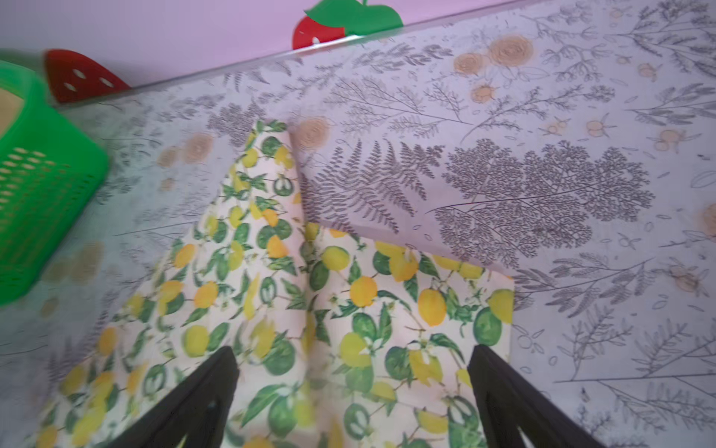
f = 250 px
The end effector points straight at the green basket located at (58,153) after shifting thirty-three centimetres left and three centimetres up.
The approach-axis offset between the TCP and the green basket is twenty-one centimetres.
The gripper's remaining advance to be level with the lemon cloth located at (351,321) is eight centimetres.
